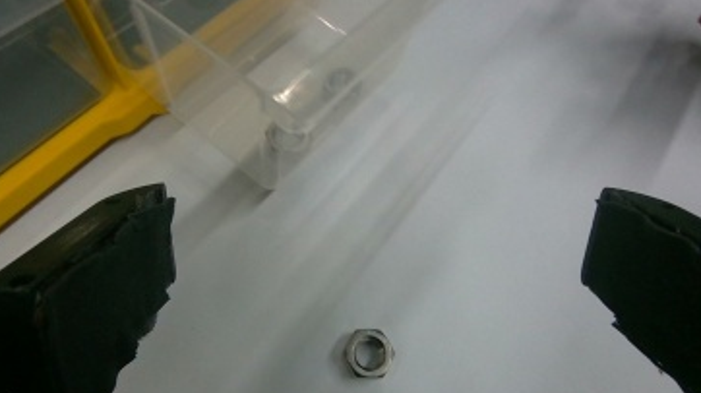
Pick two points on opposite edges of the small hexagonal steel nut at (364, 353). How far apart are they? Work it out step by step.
Physical size ≈ 2.2 cm
Edge pixels: (343, 353), (392, 353)
Size in pixels = 392 − 343 = 49 px
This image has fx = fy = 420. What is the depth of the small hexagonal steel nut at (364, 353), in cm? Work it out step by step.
Depth = focal length × physical size ÷ size in pixels = 420 × 2.2 ÷ 49 = 18.9 cm
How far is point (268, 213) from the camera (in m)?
0.226
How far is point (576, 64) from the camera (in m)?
0.298
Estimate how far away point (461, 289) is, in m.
0.218
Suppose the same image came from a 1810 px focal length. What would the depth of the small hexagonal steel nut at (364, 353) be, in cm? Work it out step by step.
Depth = focal length × physical size ÷ size in pixels = 1810 × 2.2 ÷ 49 = 81.3 cm
